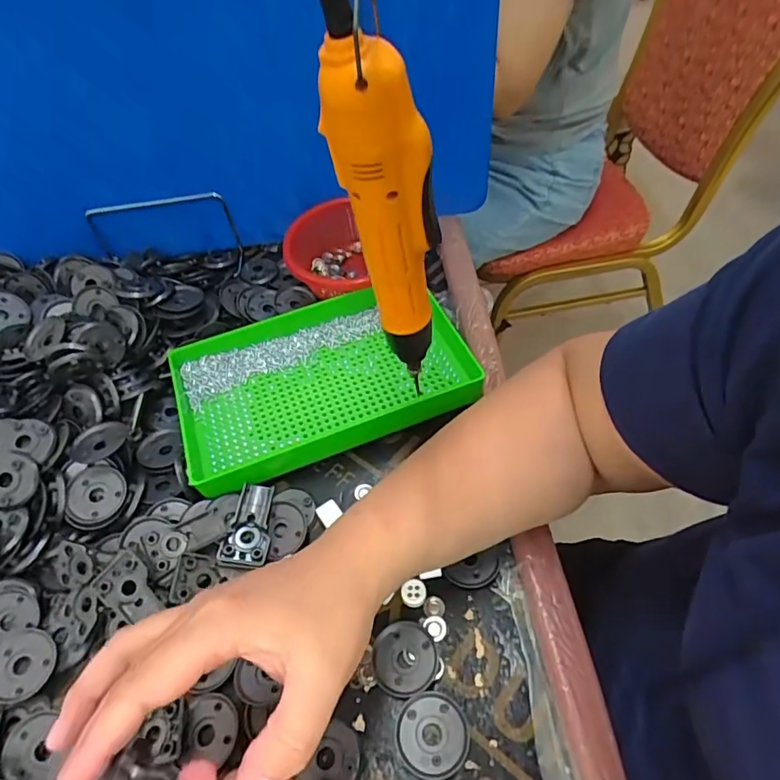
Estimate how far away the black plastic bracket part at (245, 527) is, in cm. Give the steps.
Edge pixels: (258, 485), (238, 568)
True span ~ 6.5 cm
Span in pixels = sqrt((258 - 238)**2 + (568 - 485)**2) = 85 px
Focal length ~ 530 px
Distance = focal length * true span / span in pixels = 530 * 6.5 / 85 = 40.5 cm
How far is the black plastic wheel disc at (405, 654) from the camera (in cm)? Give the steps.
Edge pixels: (405, 621), (405, 698)
True span ~ 5.0 cm
Span in pixels = 698 - 621 = 77 px
Distance = focal length * true span / span in pixels = 530 * 5.0 / 77 = 34.4 cm
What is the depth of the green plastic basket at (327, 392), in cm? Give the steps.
Edge pixels: (180, 429), (461, 335)
True span ~ 26.4 cm
Span in pixels = sqrt((461 - 180)**2 + (429 - 335)**2) = 296 px
Distance = focal length * true span / span in pixels = 530 * 26.4 / 296 = 47.3 cm
